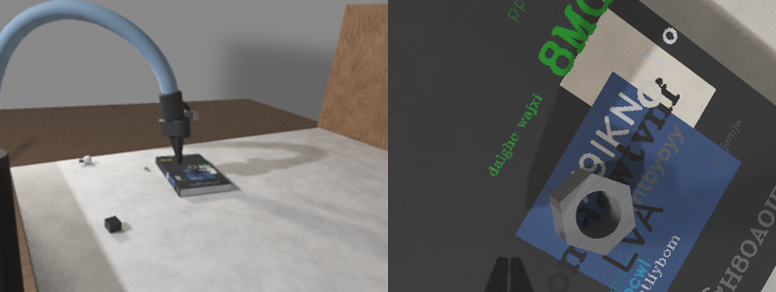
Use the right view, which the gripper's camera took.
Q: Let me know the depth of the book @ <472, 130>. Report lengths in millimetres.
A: 125 millimetres
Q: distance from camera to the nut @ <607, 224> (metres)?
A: 0.138 metres
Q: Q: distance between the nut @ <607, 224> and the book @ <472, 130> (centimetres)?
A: 6.0 centimetres
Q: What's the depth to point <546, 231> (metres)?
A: 0.137 metres
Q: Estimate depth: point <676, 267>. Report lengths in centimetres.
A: 15.8 centimetres
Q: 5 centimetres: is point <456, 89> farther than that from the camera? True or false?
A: true
